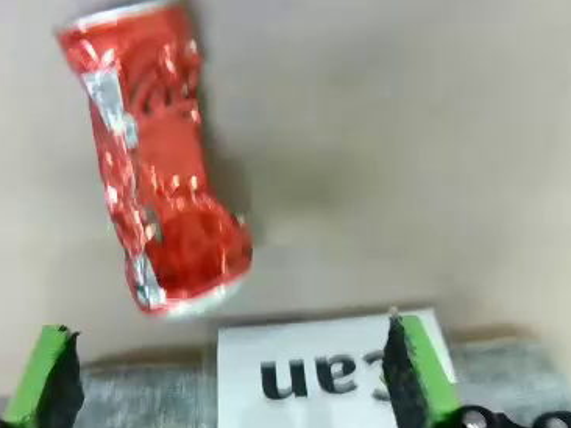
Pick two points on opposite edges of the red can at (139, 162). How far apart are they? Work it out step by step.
True size ≈ 4.4 cm
Opposite edges: (100, 174), (203, 145)
Apparent size = √((203 − 100)² + (174 − 145)²) = 107 px
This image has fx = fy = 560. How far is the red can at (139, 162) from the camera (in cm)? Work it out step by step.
Depth = focal length × true size ÷ apparent size = 560 × 4.4 ÷ 107 = 23.0 cm
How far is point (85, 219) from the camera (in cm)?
26.4
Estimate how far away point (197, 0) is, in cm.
23.3
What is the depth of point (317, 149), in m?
0.25
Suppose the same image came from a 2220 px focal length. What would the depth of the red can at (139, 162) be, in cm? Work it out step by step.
Depth = focal length × true size ÷ apparent size = 2220 × 4.4 ÷ 107 = 91.3 cm
